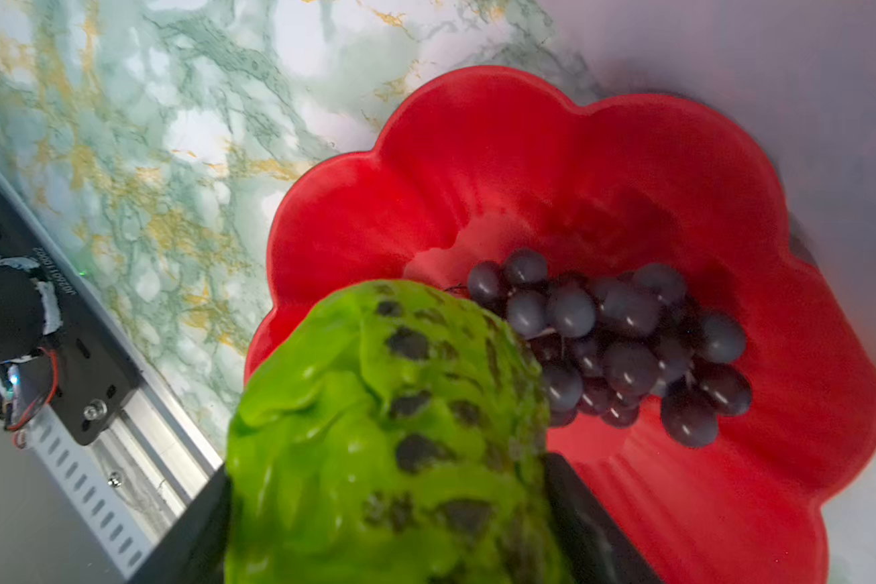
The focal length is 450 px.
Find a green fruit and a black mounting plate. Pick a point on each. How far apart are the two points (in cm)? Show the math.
Green fruit: at (390, 536), depth ≈ 6.4 cm
Black mounting plate: at (100, 374), depth ≈ 30.7 cm
Offset in the image plane ≈ 19.7 cm
Depth offset = 30.7 − 6.4 = 24.3 cm
Straight-line distance = √(offset in the image plane² + depth offset²) = √(19.7² + 24.3²) = 31.3 cm
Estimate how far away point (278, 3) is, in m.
0.27
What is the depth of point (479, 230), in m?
0.23
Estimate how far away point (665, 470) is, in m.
0.22
